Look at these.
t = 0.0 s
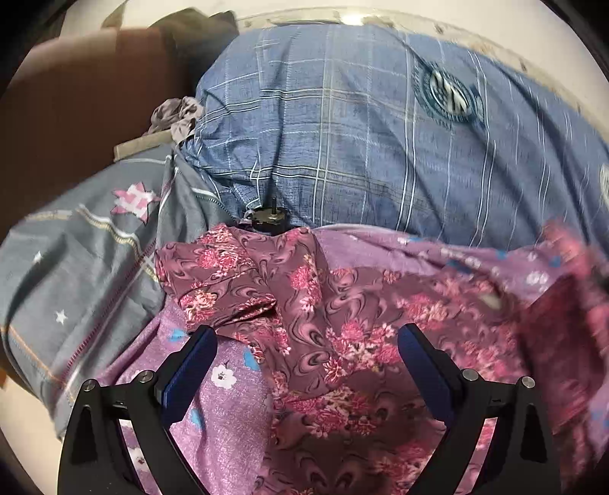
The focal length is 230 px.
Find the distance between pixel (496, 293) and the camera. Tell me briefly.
Close to 24.6 cm.
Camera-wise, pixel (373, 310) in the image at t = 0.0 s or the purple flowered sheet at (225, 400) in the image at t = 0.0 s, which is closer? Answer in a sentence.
Pretty sure it's the purple flowered sheet at (225, 400) in the image at t = 0.0 s.
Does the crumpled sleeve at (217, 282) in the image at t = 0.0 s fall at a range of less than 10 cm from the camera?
No
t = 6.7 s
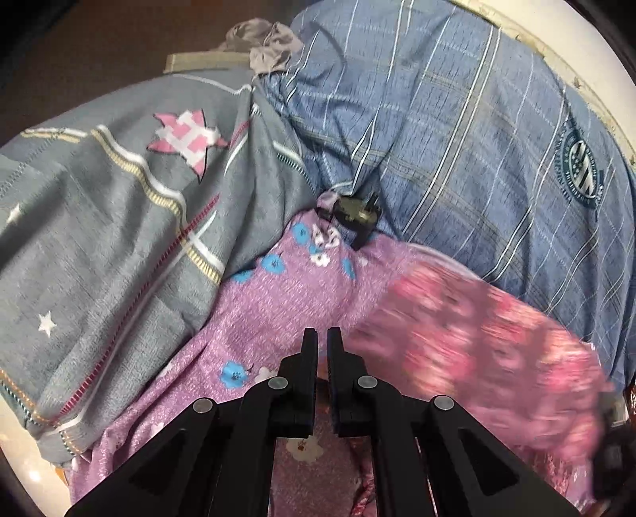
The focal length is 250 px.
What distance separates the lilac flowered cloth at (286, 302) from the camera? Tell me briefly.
It's roughly 20.6 cm from the lens.
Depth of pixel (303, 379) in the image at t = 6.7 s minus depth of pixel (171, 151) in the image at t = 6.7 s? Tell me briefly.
Around -9.0 cm, I think.
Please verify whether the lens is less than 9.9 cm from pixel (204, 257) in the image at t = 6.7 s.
No
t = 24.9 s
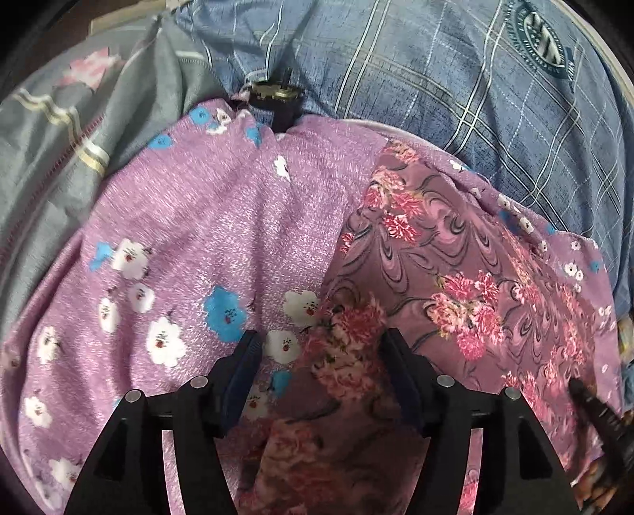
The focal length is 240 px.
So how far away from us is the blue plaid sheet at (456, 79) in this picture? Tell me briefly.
It's about 18.8 cm away.
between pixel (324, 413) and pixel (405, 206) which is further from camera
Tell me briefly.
Pixel (405, 206), it's more distant.
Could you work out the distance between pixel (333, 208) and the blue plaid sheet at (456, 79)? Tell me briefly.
I get 23.4 cm.
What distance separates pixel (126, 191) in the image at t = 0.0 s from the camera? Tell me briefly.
That's 28.3 cm.
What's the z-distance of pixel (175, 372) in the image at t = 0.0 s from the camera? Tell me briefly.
The depth is 6.8 cm.
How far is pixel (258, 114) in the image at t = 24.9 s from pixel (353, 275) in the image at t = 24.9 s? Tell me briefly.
roughly 22.6 cm
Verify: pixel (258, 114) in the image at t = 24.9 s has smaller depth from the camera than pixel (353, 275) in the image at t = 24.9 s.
No
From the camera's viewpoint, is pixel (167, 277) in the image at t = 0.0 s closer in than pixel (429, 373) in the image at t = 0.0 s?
No
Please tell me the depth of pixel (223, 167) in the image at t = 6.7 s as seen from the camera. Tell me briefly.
Somewhere near 20.6 cm.
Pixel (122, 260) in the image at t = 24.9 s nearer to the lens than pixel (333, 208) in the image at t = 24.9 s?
Yes
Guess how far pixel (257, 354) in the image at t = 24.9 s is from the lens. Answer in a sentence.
Pixel (257, 354) in the image at t = 24.9 s sits about 10.0 cm away.
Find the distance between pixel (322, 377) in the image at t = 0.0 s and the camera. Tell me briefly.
Somewhere near 19.2 cm.
